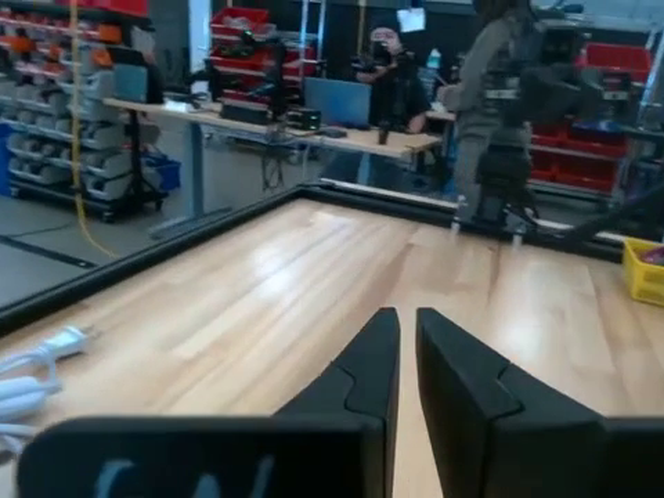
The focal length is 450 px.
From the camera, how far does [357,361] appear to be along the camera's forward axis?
7.5cm

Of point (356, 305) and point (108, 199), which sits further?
point (108, 199)

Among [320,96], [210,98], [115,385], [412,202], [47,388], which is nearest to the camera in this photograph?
[47,388]

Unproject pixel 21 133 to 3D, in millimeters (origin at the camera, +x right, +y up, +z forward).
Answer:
(-2159, 806, 3300)

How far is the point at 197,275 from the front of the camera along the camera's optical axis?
55.2cm

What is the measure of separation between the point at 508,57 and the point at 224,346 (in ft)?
1.67

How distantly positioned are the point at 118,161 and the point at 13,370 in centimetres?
311.9

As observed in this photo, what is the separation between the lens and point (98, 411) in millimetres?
337

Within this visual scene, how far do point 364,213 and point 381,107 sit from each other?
1.91m

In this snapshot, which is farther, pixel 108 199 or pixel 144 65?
pixel 108 199

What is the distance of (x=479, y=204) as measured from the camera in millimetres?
791

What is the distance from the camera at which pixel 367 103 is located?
254.2cm

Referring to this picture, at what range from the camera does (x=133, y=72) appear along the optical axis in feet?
8.72

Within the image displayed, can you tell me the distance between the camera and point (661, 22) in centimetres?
352.7

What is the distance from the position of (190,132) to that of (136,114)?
386 mm

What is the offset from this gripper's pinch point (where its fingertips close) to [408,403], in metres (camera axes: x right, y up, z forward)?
(0.045, -0.107, 0.257)

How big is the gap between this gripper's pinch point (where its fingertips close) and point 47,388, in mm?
322

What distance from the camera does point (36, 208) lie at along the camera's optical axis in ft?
10.75

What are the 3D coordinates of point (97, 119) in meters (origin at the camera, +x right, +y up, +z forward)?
(-1.482, 0.822, 2.970)

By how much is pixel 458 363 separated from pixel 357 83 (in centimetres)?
263.9

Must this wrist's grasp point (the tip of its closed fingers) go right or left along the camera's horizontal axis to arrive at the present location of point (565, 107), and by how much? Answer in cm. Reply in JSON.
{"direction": "right", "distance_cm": 23.4}

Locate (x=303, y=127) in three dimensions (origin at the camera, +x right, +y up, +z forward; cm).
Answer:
(-13.9, 61.7, 231.4)

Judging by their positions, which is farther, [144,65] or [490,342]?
[144,65]

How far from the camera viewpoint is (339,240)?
2.330ft

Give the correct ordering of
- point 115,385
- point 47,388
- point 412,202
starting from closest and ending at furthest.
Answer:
point 47,388 < point 115,385 < point 412,202

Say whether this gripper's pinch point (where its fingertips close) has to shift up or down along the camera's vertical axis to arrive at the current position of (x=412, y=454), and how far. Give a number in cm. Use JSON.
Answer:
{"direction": "down", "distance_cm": 12.7}

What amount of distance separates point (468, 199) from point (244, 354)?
1.786 feet
